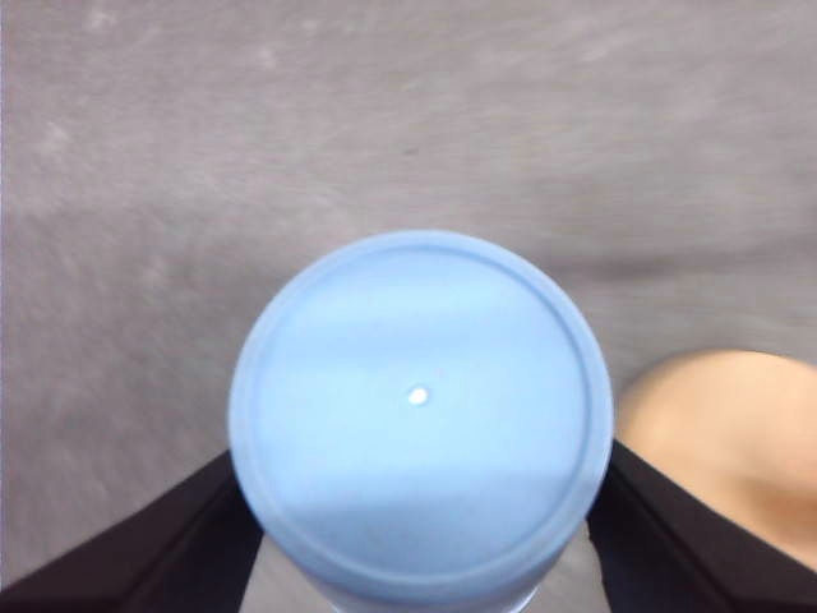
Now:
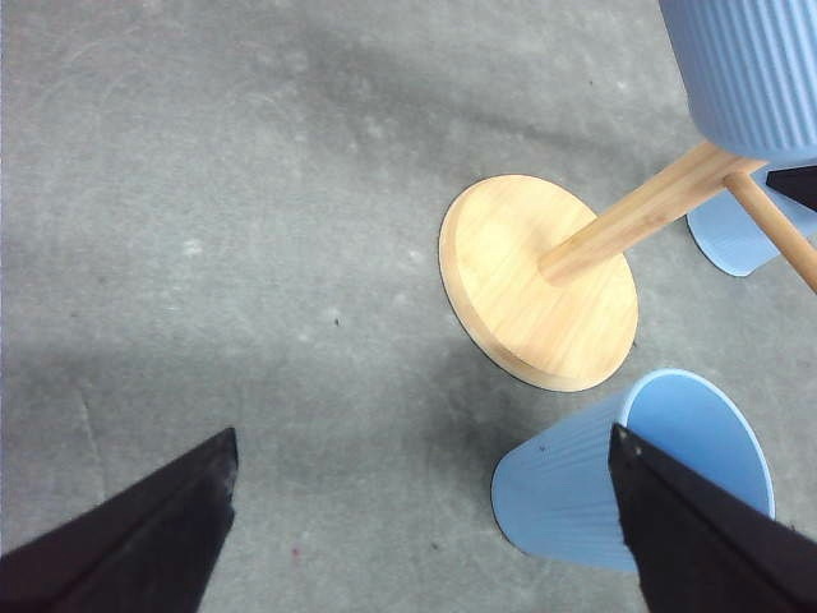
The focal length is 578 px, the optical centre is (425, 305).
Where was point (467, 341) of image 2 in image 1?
out of view
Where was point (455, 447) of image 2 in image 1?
out of view
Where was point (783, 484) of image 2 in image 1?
out of view
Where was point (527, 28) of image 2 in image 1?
[675, 83]
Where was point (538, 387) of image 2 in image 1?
out of view
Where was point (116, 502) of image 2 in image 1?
on the gripper
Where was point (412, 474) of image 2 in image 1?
out of view
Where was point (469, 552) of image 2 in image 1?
out of view
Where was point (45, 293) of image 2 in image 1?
out of view
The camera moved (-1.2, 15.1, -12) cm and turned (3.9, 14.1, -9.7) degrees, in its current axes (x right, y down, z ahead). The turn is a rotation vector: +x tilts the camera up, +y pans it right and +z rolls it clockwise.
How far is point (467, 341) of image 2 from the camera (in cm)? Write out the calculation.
Match in image 1: out of view, so can't triangulate
Estimated depth ~ 34.4 cm
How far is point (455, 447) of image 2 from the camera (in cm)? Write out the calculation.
Match in image 1: out of view, so can't triangulate
Estimated depth ~ 31.2 cm
